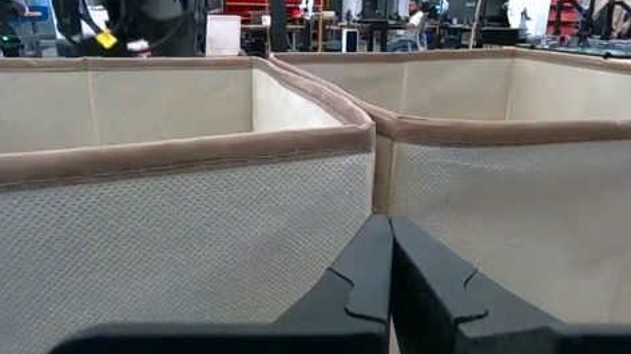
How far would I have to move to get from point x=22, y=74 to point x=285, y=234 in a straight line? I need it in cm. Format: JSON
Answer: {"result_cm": 34.5}
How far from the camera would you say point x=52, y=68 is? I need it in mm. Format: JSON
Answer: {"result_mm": 379}
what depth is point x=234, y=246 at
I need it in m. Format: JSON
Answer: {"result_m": 0.143}
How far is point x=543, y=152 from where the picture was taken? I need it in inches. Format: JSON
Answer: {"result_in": 6.4}
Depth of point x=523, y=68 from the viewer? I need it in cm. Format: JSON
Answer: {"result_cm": 47.8}
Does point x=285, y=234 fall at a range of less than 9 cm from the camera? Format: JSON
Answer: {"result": false}
